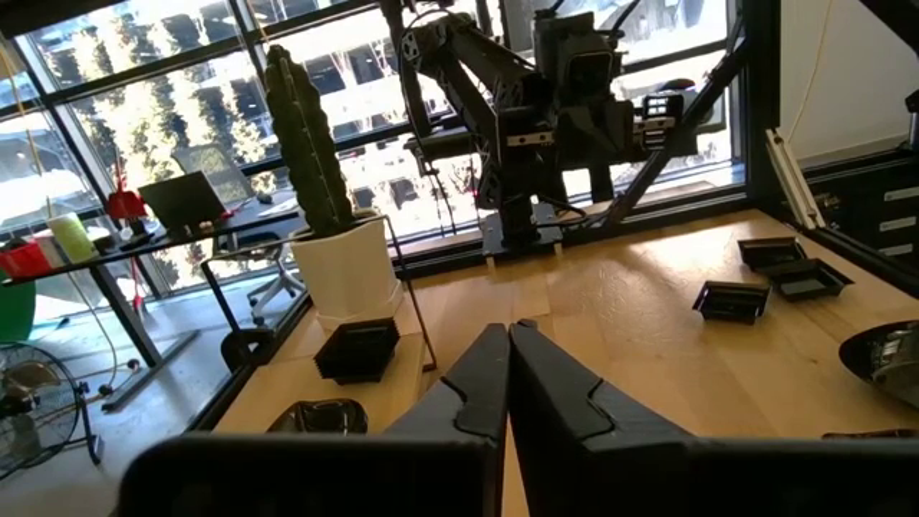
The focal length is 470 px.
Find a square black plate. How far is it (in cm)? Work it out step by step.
Position in the image: (352, 358)
Opposite edges: (316, 355), (394, 349)
Size in pixels = sqrt((394 - 316)^2 + (355 - 349)^2) = 78 px
Actual size: about 7.8 cm
Depth = focal length * actual size / size in pixels = 470 * 7.8 / 78 = 47.0 cm
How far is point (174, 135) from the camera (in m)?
3.232
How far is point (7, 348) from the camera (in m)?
2.238
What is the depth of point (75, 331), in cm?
309.2
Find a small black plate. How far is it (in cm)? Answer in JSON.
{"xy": [733, 302], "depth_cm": 46.7}
